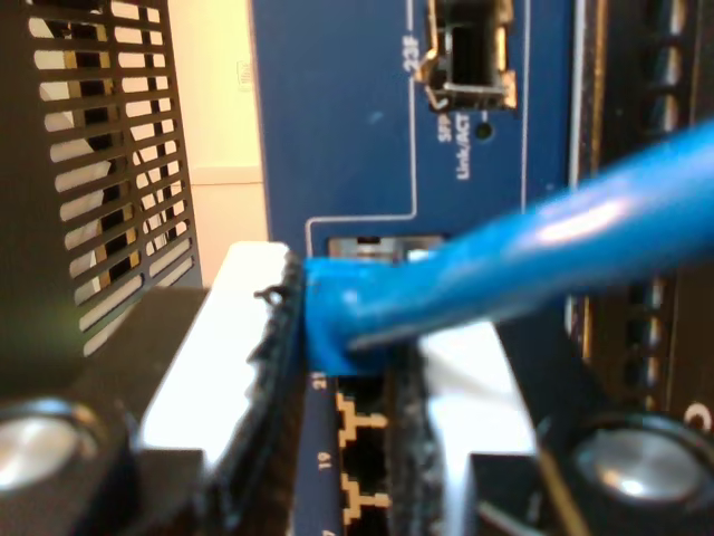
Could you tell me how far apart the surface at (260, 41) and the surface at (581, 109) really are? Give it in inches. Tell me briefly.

The surface at (260, 41) and the surface at (581, 109) are 1.7 in apart.

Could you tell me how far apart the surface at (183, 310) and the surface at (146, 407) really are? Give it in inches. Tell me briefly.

The surface at (183, 310) and the surface at (146, 407) are 0.8 in apart.

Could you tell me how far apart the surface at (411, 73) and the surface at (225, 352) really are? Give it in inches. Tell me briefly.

The surface at (411, 73) and the surface at (225, 352) are 1.8 in apart.

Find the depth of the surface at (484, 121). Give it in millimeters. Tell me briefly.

The surface at (484, 121) is at a depth of 95 mm.

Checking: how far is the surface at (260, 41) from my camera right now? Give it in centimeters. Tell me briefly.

The camera sees the surface at (260, 41) at a depth of 9.4 cm.

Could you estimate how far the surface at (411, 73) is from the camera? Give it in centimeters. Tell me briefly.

The surface at (411, 73) is at a depth of 9.4 cm.

